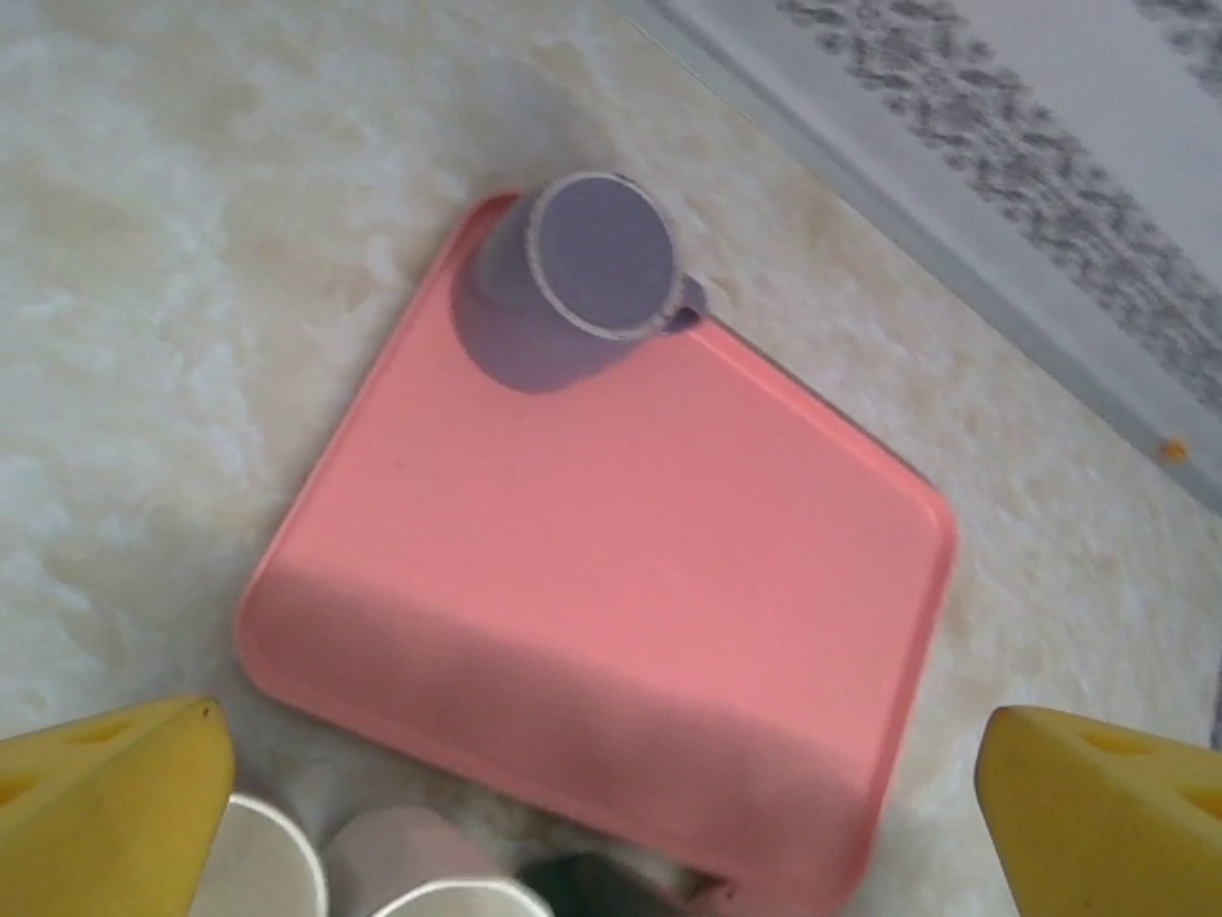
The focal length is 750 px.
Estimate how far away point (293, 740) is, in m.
0.321
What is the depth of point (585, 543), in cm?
39.0
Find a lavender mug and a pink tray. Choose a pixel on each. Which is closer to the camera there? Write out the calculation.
Lavender mug: at (575, 277), depth: about 30.4 cm
Pink tray: at (634, 597), depth: about 40.0 cm
Comparison: 30.4 < 40.0
Closer: lavender mug
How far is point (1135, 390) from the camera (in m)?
0.635
